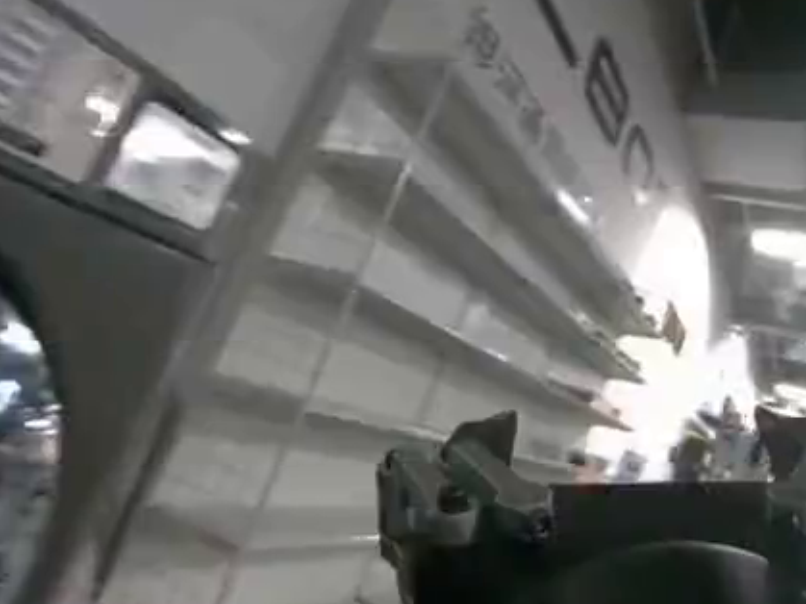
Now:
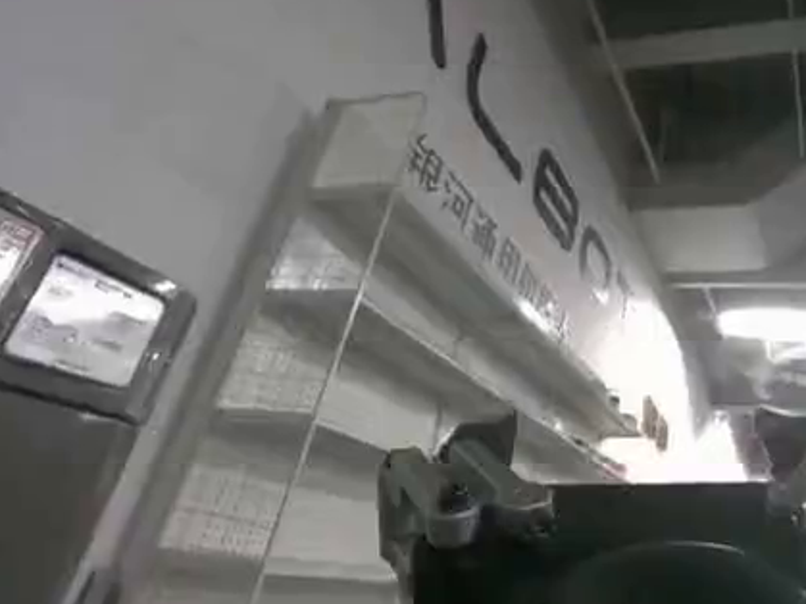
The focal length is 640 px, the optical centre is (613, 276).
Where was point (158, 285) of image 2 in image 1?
[234, 137]
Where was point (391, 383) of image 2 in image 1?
[428, 254]
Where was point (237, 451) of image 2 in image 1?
[283, 298]
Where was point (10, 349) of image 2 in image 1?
[108, 184]
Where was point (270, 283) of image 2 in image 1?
[322, 143]
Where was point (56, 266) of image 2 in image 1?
[147, 110]
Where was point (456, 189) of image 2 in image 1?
[509, 69]
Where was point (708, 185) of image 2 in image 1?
[766, 98]
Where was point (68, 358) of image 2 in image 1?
[156, 198]
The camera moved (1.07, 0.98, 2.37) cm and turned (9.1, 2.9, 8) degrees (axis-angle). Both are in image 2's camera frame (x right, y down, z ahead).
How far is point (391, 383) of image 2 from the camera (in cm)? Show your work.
In image 1: (428, 254)
Lens distortion: small
Corrected for the turn = (428, 254) rotated by (-9.1, -2.9, -8) degrees = (396, 385)
Disparity in x = 396 - 391 = 5 px, too small to triangulate
Depth ≈ 227.5 cm
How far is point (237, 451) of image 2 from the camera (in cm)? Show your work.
In image 1: (283, 298)
Lens distortion: small
Corrected for the turn = (283, 298) rotated by (-9.1, -2.9, -8) degrees = (246, 454)
Disparity in x = 246 - 237 = 9 px, too small to triangulate
Depth ≈ 153.5 cm
